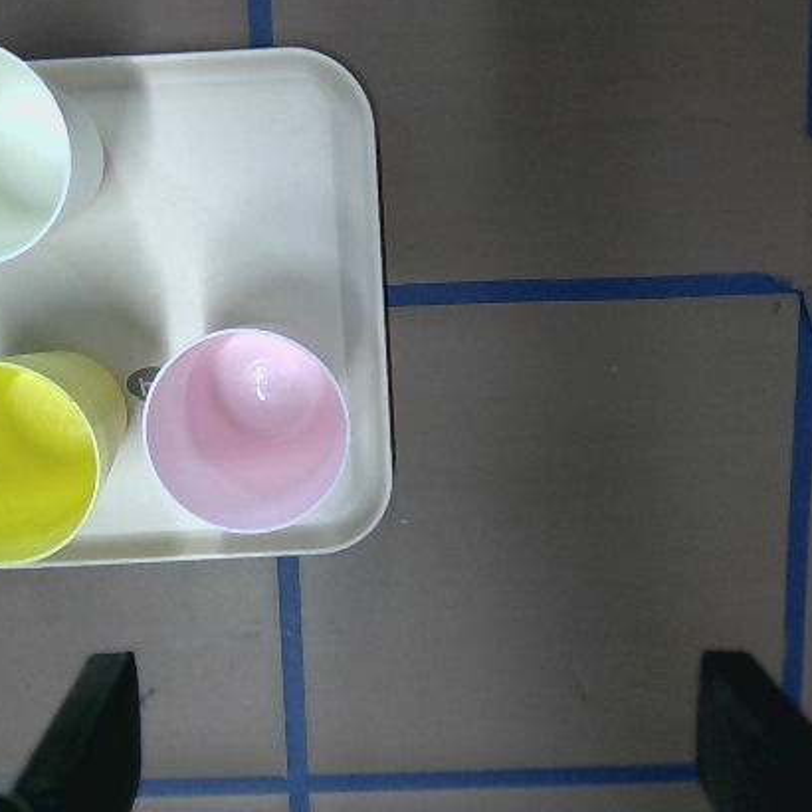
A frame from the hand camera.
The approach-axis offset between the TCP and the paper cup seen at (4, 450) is 0.234 m.
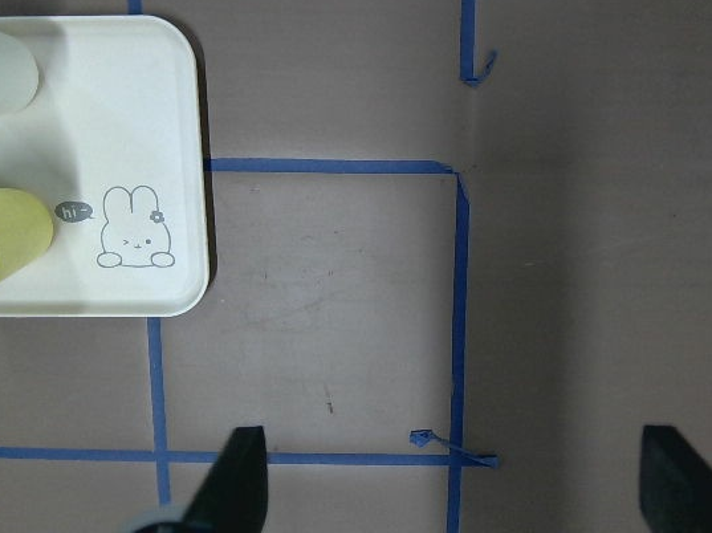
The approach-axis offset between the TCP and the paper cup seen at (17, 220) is 0.261 m.
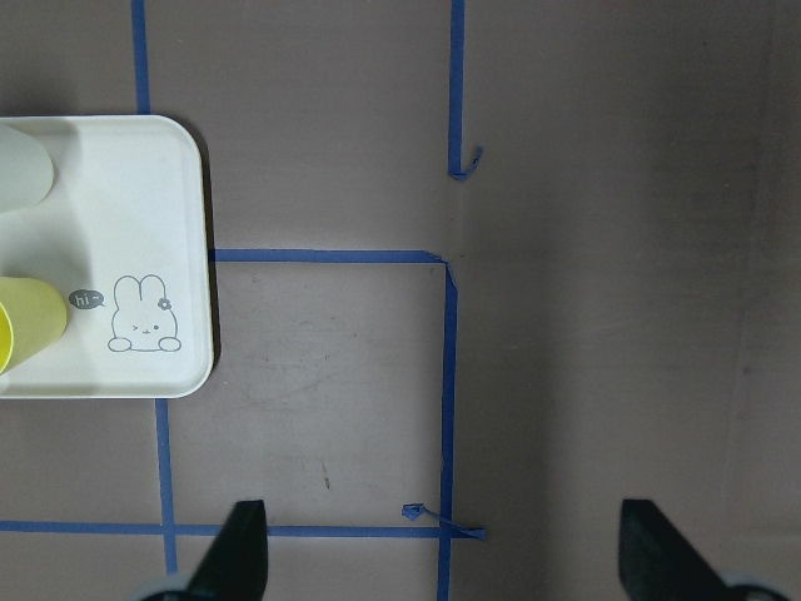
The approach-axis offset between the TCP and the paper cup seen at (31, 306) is 0.262 m.
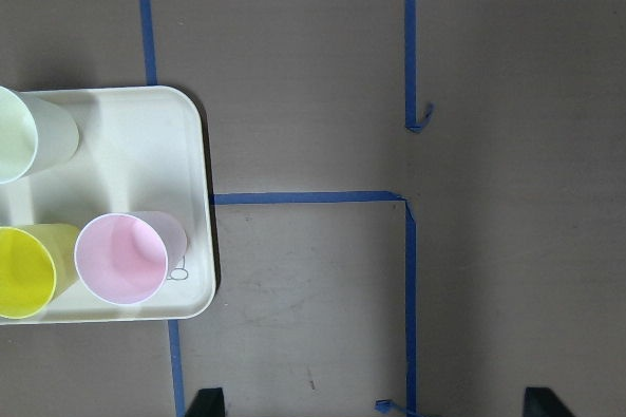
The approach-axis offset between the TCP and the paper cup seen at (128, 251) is 0.306 m.
